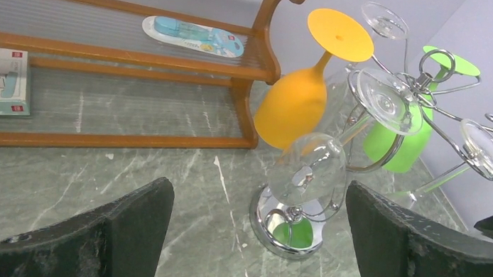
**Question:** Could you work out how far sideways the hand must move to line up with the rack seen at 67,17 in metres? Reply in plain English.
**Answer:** Roughly 0.284 m left for the rack seen at 67,17.

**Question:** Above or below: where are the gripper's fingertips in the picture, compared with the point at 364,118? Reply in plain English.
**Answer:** In the picture, the gripper's fingertips are below the point at 364,118.

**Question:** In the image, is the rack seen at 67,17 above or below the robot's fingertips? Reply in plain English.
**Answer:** The rack seen at 67,17 appears above the robot's fingertips in the image.

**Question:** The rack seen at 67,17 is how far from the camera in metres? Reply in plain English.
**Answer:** It's 0.428 m away.

